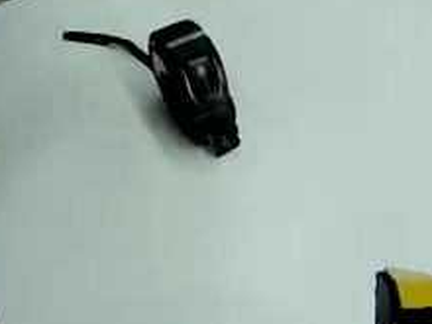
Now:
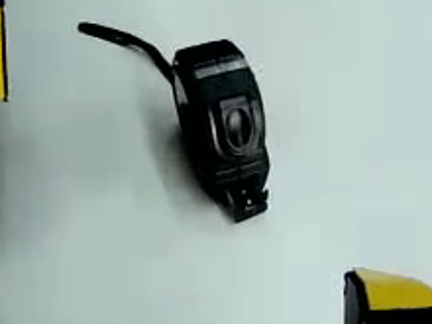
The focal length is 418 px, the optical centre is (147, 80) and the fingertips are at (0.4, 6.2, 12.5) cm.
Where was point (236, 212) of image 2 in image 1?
[216, 149]
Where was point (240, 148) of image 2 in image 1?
[210, 94]
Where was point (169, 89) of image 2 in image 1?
[148, 70]
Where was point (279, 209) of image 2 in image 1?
[252, 145]
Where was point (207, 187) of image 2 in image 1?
[190, 135]
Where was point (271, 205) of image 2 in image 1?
[244, 139]
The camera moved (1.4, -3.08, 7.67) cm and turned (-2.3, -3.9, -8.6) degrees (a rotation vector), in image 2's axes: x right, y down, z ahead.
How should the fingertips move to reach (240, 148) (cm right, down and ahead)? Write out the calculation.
Match in image 1: (210, 94)
Lens distortion: small
Without the rotation = (210, 94) rotated by (2.3, 3.9, 8.6) degrees = (238, 89)
Shift in y = 89 − 148 = -59 px
Pixels from centre = 89 − 80 = 9 px
Depth = (focal length × move down − pixels from centre × move ahead) / shift = (418 × (-3.08) − 9 × 7.67) / (-59) = (-1287.44 − 69.03) / (-59) = -1356.47 / (-59) = 23.0 cm
Right of the camera ≈ 5.3 cm
Down from the camera ≈ 3.8 cm
From the fingertips = (right, down, depth) − fingertips = (5.3, 3.8, 23.0) − (0.4, 6.2, 12.5) = (4.9, -2.4, 10.5) cm
Would the fingertips close on that exact spot? no
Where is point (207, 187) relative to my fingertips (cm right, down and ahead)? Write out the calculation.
Match in image 1: (190, 135)
Lens distortion: small
Without the rotation = (190, 135) rotated by (2.3, 3.9, 8.6) degrees = (211, 126)
Shift in y = 126 − 187 = -61 px
Pixels from centre = 126 − 80 = 46 px
Depth = (focal length × move down − pixels from centre × move ahead) / shift = (418 × (-3.08) − 46 × 7.67) / (-61) = (-1287.44 − 352.82) / (-61) = -1640.26 / (-61) = 26.9 cm
Right of the camera ≈ 3.9 cm
Down from the camera ≈ 7.1 cm
From the fingertips = (right, down, depth) − fingertips = (3.9, 7.1, 26.9) − (0.4, 6.2, 12.5) = (3.5, 0.9, 14.4) cm
Would the fingertips close on that exact spot? no
